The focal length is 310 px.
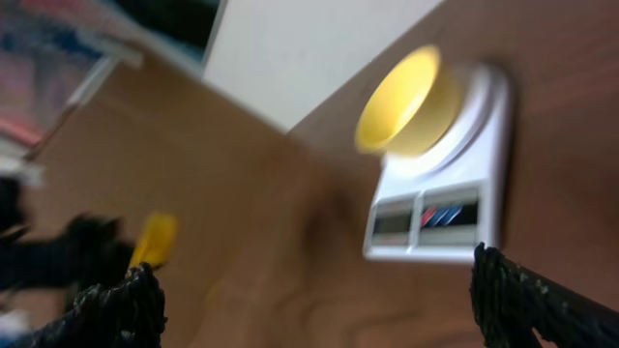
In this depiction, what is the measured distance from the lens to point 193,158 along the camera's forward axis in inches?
39.56

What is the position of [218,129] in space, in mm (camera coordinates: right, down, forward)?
(-298, -146, 1062)

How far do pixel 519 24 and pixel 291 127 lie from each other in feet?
2.645

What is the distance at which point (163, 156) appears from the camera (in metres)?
0.967

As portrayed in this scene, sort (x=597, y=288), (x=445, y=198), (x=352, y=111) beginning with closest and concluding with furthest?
(x=597, y=288) → (x=445, y=198) → (x=352, y=111)

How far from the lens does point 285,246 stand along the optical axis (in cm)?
60.4

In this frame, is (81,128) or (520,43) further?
(81,128)

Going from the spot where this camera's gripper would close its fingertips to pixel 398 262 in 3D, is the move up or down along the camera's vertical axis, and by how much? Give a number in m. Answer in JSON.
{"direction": "down", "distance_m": 0.058}

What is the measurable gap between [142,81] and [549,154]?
106.9 centimetres

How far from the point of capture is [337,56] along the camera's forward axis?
76.6 centimetres

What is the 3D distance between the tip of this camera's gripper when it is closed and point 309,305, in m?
0.360

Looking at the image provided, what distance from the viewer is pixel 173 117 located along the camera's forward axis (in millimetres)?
1006

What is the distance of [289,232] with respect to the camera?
61.8 cm

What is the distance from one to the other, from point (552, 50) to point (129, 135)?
99.9 centimetres

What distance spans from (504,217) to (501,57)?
194 mm

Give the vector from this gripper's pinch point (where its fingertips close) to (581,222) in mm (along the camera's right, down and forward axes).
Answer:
(176, -3, 103)

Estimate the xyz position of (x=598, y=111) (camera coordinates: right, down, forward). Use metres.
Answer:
(0.209, -0.043, 0.222)

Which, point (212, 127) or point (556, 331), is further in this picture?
point (212, 127)

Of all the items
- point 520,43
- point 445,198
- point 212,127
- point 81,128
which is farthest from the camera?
point 212,127

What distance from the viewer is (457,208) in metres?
0.264

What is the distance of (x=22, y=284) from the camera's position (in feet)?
1.030

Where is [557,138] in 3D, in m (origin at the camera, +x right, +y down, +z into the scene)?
(0.193, -0.026, 0.238)

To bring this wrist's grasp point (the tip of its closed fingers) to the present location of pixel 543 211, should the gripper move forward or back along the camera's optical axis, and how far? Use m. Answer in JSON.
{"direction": "forward", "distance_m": 0.126}

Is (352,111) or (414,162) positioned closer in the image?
(414,162)

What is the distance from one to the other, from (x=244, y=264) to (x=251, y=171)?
385 millimetres

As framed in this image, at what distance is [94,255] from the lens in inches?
13.15

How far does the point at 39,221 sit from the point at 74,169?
0.155m
